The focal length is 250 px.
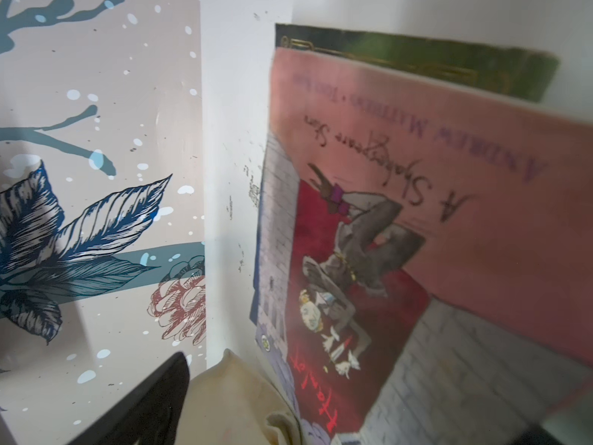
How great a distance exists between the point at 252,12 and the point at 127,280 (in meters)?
0.517

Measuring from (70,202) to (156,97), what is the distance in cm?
20.9

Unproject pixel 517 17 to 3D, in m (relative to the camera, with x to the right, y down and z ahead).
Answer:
(0.069, -0.059, 0.073)

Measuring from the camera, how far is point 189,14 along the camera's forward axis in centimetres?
38.5

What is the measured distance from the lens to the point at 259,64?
0.225 m

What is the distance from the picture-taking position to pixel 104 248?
1.603 feet

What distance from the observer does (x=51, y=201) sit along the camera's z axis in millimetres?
420

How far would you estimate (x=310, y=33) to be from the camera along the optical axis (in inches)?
5.37

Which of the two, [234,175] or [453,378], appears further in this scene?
[234,175]

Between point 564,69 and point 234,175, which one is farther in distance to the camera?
point 234,175

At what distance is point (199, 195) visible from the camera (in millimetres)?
520

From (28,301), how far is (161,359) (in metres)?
0.310

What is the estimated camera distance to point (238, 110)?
11.10 inches

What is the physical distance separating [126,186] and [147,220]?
7.0 centimetres

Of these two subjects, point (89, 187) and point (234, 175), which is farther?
point (89, 187)

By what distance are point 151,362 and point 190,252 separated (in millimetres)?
310

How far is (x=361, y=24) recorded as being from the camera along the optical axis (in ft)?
0.405

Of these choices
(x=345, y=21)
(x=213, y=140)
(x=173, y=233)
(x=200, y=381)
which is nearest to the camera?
(x=345, y=21)

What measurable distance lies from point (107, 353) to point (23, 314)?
0.581 ft

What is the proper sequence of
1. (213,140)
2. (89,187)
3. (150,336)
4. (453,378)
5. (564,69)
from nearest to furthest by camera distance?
(564,69), (453,378), (213,140), (89,187), (150,336)

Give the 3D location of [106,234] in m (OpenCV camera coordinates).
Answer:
(-0.336, 0.019, 0.478)

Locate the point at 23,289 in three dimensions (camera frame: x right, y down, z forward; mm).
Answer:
(-454, 105, 459)

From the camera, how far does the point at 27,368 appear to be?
1.718ft
